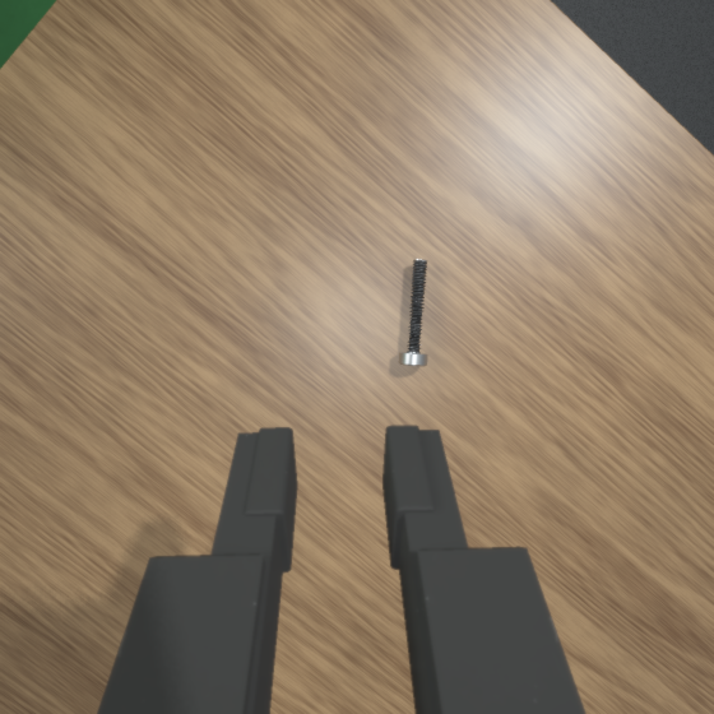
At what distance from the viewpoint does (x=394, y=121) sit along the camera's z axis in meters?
0.26

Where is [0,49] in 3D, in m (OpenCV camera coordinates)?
(-0.395, -0.341, 0.542)

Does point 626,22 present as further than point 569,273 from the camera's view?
Yes

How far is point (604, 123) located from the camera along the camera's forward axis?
0.868ft

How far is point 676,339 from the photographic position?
0.27 meters

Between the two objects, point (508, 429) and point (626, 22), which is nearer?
point (508, 429)

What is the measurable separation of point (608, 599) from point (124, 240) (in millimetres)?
335

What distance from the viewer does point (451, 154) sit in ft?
0.86

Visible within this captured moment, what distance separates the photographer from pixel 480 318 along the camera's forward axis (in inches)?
10.57

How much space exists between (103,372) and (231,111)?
0.506 ft

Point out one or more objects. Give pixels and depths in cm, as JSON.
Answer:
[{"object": "bolt", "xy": [416, 318], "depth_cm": 25.7}]

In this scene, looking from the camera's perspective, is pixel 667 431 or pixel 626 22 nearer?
pixel 667 431

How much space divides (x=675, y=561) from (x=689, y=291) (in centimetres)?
15.4

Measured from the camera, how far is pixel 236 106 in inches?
10.11

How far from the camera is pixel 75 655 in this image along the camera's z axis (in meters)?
0.27

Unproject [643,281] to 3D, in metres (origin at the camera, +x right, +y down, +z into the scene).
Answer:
(0.158, -0.042, 0.270)

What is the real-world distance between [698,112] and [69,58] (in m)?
1.34

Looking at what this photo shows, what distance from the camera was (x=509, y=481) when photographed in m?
0.28
